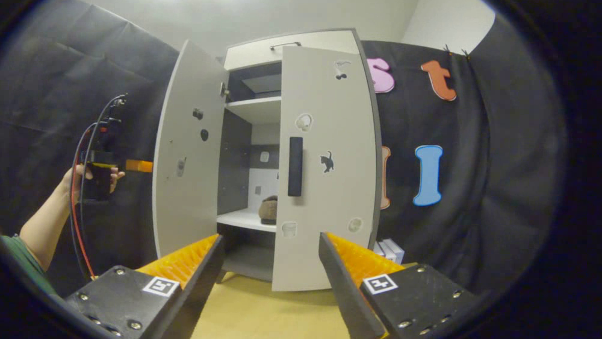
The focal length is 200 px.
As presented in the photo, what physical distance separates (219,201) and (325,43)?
2.443ft

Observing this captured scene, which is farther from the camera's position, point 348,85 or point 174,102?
point 348,85

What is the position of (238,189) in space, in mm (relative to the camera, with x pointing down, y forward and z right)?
(94, 760, -254)

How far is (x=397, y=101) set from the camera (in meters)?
0.803

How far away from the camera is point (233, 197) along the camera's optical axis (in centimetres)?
72.0

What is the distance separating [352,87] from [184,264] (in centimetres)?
54.8

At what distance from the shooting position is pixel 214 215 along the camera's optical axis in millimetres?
577

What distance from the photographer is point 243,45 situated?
609 mm

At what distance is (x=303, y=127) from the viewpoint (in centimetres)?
44.8

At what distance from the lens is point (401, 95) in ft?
2.615

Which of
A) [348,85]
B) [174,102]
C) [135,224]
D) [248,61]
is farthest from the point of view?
[135,224]

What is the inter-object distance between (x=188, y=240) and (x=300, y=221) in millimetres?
315

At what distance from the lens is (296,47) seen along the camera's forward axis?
438 mm

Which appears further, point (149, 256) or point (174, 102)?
point (149, 256)

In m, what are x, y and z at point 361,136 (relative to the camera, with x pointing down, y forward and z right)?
(-0.094, 0.482, 0.160)

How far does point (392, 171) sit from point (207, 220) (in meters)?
0.789

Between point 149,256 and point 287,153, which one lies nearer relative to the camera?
point 287,153

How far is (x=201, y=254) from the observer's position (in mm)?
109

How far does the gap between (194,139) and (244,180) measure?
374mm

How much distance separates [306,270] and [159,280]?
46.3 cm

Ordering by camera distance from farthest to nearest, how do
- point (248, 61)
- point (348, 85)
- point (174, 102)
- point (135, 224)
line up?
1. point (135, 224)
2. point (248, 61)
3. point (348, 85)
4. point (174, 102)

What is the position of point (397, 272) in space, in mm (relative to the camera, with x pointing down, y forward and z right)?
(64, 83, 56)

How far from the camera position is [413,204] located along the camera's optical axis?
0.807 metres
